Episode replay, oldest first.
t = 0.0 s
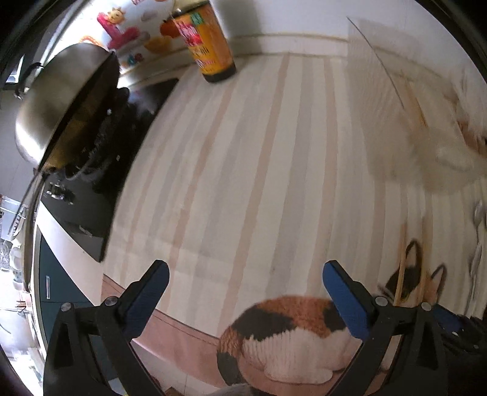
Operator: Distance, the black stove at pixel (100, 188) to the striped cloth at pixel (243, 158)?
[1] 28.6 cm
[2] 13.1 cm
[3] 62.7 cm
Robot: [1]
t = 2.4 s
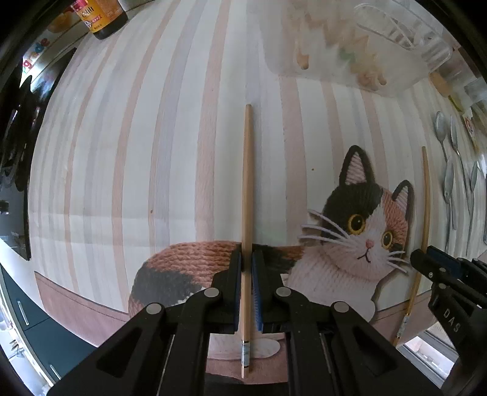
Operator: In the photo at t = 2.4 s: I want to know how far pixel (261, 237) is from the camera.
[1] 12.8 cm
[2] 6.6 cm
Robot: [1]
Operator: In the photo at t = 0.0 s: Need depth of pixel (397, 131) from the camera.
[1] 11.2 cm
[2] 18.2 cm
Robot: [2]
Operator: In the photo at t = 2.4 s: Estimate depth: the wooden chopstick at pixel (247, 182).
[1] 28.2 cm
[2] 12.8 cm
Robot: [2]
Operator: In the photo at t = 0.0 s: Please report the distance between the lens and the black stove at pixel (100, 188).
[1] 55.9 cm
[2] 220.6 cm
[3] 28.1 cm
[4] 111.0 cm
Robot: [3]
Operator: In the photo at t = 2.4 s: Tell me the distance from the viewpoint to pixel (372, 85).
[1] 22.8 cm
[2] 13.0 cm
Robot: [2]
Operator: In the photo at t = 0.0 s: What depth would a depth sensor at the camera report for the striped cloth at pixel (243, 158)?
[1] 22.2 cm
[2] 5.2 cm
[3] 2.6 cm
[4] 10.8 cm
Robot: [1]
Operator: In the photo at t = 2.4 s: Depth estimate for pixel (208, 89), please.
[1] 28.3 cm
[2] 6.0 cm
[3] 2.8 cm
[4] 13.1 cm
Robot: [4]
